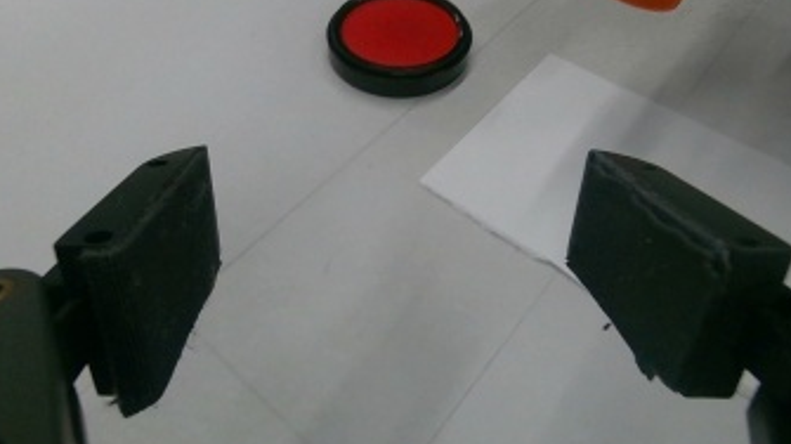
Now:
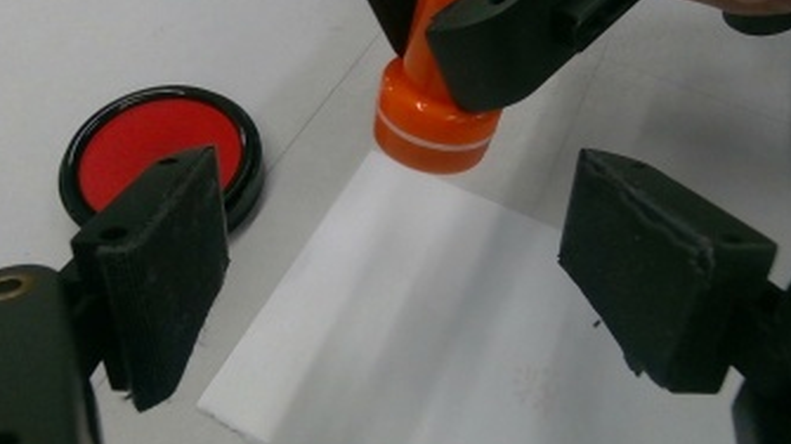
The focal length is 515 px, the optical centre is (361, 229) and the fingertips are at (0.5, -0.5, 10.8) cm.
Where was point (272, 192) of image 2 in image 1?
[472, 71]
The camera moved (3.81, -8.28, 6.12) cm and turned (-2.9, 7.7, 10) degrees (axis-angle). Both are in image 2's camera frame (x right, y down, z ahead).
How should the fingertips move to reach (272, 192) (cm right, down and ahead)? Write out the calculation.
Same point in image 1: (472, 71)
Lens distortion: small
Without the rotation = (472, 71) rotated by (2.9, -7.7, -10) degrees = (372, 34)
Parallax in y = 34 - 192 = -158 px
Pixels from centre = 34 - 229 = -195 px
Depth = (focal length × move down - pixels from centre × move ahead) / parallax = (515 × (-8.28) - (-195) × 6.12) / (-158) = (-4264.2 - (-1193.4)) / (-158) = -3070.8 / (-158) = 19.4 cm
Right of the camera = (x - centre x) × depth / focal length = (272 - 361) × 19.4 / 515 = -3.4 cm
Down from the camera = (y - centre y) × depth / focal length = (192 - 229) × 19.4 / 515 = -1.4 cm
Offset = (right, down, depth) - fingertips = (-3.4, -1.4, 19.4) - (0.5, -0.5, 10.8) = (-3.9, -0.9, 8.6) cm
Between the fingers? no
